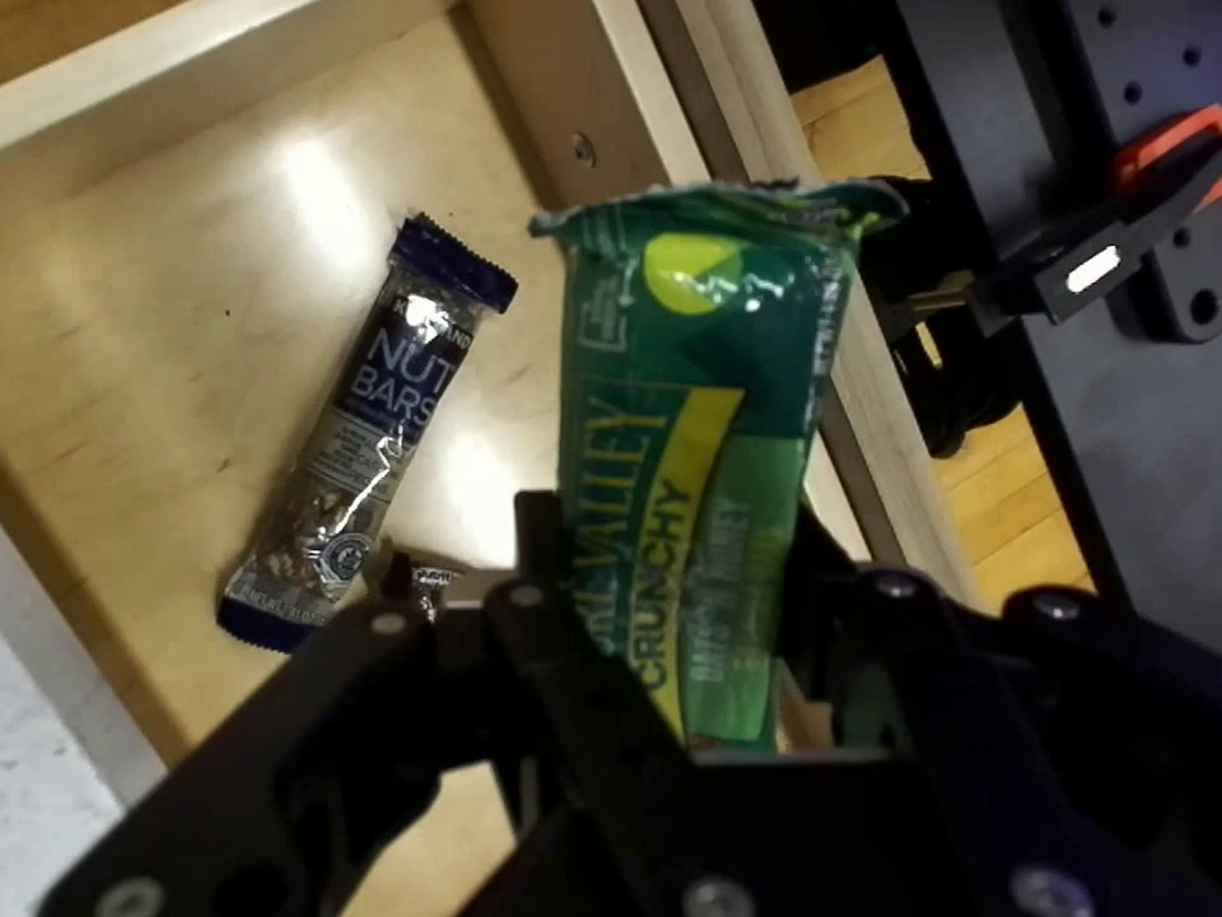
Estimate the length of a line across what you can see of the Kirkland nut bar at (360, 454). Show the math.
Actual size ≈ 15.7 cm
Endpoints: (265, 646), (464, 247)
Size in the image = √((464 − 265)² + (646 − 247)²) = 446 px
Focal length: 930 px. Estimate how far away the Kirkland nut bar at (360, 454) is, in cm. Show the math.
Depth = focal length × actual size / size in the image = 930 × 15.7 / 446 = 32.7 cm
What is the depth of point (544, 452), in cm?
36.0
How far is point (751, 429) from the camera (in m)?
0.136
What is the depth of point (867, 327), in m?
0.266
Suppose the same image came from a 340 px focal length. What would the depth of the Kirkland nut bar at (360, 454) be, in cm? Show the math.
Depth = focal length × actual size / size in the image = 340 × 15.7 / 446 = 12.0 cm
